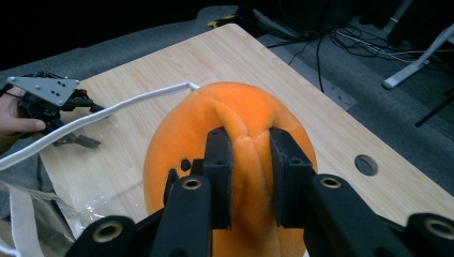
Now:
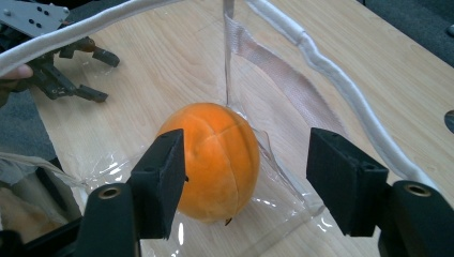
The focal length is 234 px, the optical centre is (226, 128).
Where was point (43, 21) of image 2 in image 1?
[61, 91]
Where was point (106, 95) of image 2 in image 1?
[99, 143]
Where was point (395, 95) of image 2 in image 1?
[321, 143]
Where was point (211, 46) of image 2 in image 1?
hidden
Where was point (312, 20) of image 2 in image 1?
[263, 85]
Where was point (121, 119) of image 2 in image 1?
[111, 162]
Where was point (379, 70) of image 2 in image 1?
[311, 124]
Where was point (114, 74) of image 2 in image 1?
[106, 125]
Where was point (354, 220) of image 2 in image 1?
on the gripper
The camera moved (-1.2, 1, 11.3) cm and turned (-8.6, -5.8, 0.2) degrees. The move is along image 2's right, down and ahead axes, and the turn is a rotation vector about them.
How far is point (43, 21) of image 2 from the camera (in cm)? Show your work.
Match in image 1: (61, 91)
Lens distortion: small
Corrected for the turn = (61, 91) rotated by (8.6, 5.8, -0.2) degrees = (89, 58)
Disparity in x = 89 − 43 = 46 px
Pixels from centre = 89 − 226 = -137 px
Depth = (focal length × move right − pixels from centre × move ahead) ÷ disparity = (234 × (-1.2) − (-137) × 11.3) ÷ 46 = (-280.8 − (-1548.1)) ÷ 46 = 1267.3 ÷ 46 = 27.6 cm
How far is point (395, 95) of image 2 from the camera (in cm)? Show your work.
Match in image 1: (321, 143)
Lens distortion: small
Corrected for the turn = (321, 143) rotated by (8.6, 5.8, -0.2) degrees = (350, 107)
Disparity in x = 350 − 395 = -45 px
Pixels from centre = 350 − 226 = 124 px
Depth = (focal length × move right − pixels from centre × move ahead) ÷ disparity = (234 × (-1.2) − 124 × 11.3) ÷ (-45) = (-280.8 − 1401.2) ÷ (-45) = -1682 ÷ (-45) = 37.4 cm
